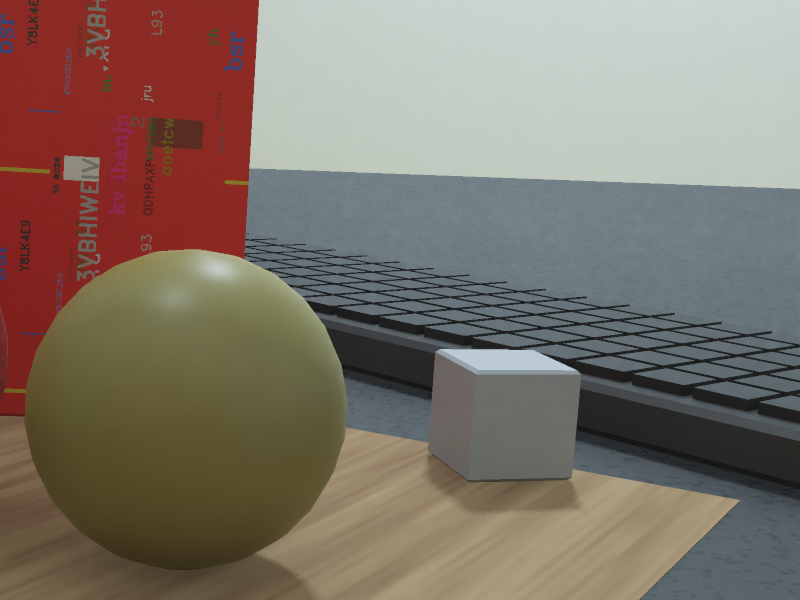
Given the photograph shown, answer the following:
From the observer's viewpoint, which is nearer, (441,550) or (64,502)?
(64,502)

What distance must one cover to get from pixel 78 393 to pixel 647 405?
0.18m

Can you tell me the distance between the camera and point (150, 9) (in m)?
0.36

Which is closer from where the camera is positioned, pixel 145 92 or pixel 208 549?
pixel 208 549

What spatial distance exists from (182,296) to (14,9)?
13.9 centimetres

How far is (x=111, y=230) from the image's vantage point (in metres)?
0.36

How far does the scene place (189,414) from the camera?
23.7 centimetres

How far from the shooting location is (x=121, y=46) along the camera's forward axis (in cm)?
35.8

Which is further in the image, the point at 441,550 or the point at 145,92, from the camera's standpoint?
the point at 145,92

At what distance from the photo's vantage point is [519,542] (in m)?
0.29

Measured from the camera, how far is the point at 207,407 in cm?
23.7

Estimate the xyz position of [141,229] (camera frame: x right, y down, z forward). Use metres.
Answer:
(-0.064, -0.017, 0.365)

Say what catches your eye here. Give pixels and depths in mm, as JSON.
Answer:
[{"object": "block", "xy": [504, 415], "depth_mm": 336}]

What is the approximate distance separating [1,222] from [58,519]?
9.9 centimetres

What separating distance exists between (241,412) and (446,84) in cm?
313.7

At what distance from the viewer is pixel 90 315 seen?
0.809 feet

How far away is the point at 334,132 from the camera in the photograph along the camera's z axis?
3420 mm

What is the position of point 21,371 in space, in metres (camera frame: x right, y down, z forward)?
(-0.093, 0.018, 0.366)
